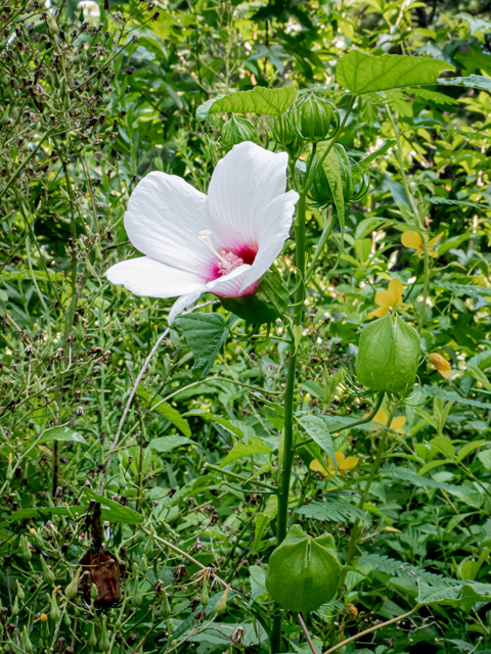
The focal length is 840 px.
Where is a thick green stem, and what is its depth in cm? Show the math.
Pixel: (287, 405)
Edges: (275, 650), (304, 196)
Size in pixels = sqrt((304 - 275)**2 + (650 - 196)**2) = 455 px
Physical size ~ 26.6 cm
Depth = focal length * physical size / size in pixels = 840 * 26.6 / 455 = 49.1 cm
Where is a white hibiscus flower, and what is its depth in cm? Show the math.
Pixel: (209, 229)
Edges: (113, 282), (284, 182)
Size in pixels = sqrt((284 - 113)**2 + (282 - 182)**2) = 198 px
Physical size ~ 11.0 cm
Depth = focal length * physical size / size in pixels = 840 * 11.0 / 198 = 46.7 cm
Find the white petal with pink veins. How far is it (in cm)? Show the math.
Pixel: (243, 194)
Edges: (223, 247), (261, 147)
Size in pixels = sqrt((261 - 223)**2 + (247 - 147)**2) = 107 px
Physical size ~ 5.8 cm
Depth = focal length * physical size / size in pixels = 840 * 5.8 / 107 = 45.5 cm
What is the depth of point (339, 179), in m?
0.476
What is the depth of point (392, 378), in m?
0.465
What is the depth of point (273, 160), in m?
0.439
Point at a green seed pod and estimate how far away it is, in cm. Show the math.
Pixel: (303, 571)
Edges: (293, 610), (312, 539)
Size in pixels = sqrt((312 - 293)**2 + (610 - 539)**2) = 73 px
Physical size ~ 4.0 cm
Depth = focal length * physical size / size in pixels = 840 * 4.0 / 73 = 46.0 cm
